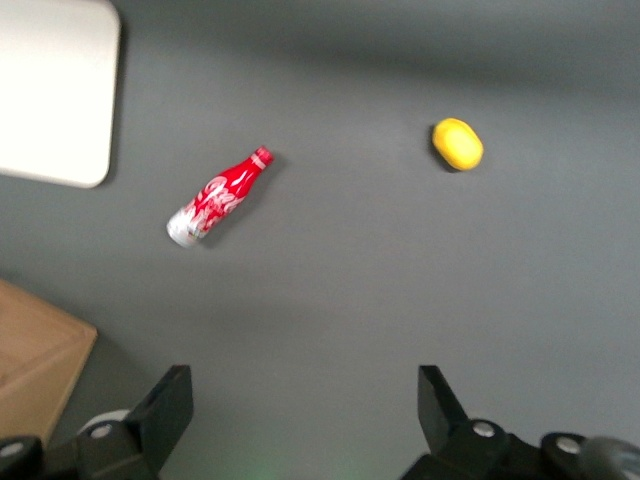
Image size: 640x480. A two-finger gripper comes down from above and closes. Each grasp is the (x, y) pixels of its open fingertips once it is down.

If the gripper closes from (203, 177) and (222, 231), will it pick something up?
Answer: Yes

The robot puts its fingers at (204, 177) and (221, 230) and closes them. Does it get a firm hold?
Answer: Yes

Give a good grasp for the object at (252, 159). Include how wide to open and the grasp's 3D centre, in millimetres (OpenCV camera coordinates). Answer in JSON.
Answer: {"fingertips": [[207, 177], [240, 213]], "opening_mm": 73, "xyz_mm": [-154, -68, 588]}

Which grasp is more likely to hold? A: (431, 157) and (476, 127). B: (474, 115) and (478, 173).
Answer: A

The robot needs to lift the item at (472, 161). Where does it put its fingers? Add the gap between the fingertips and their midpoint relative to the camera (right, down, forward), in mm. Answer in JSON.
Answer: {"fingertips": [[434, 159], [475, 130]], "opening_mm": 73, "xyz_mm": [196, -144, 580]}

